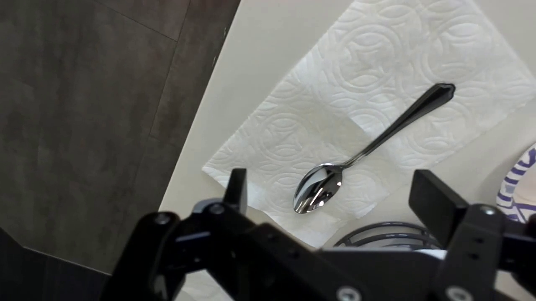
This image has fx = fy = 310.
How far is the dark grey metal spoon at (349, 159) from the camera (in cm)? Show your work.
True size ≈ 18.9 cm
Opposite edges: (293, 206), (443, 83)
Apparent size = √((443 − 293)² + (206 − 83)²) = 194 px
Distance from the camera = focal length × true size ÷ apparent size = 310 × 18.9 ÷ 194 = 30.2 cm
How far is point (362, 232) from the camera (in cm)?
37.5
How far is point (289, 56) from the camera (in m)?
0.263
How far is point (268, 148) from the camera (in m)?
0.314
